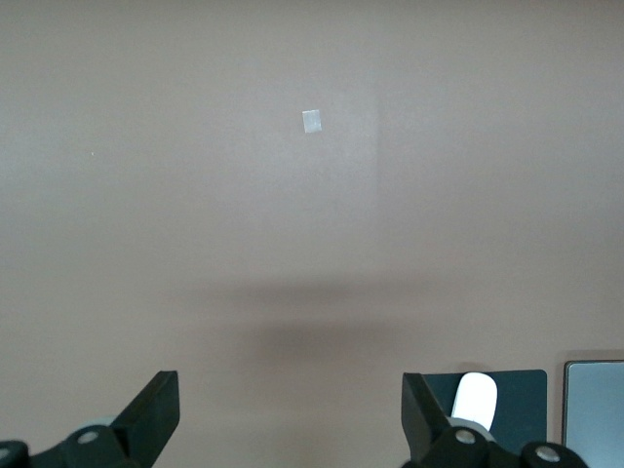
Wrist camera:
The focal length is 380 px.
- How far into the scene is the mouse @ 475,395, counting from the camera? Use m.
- Roughly 0.539m
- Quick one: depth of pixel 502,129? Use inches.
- Roughly 20.7in
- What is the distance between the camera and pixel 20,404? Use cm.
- Roughly 59.2cm
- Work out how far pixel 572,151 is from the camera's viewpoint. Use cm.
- Roughly 52.4cm
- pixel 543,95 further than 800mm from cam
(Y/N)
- N
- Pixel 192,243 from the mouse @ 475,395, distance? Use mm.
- Roughly 466mm
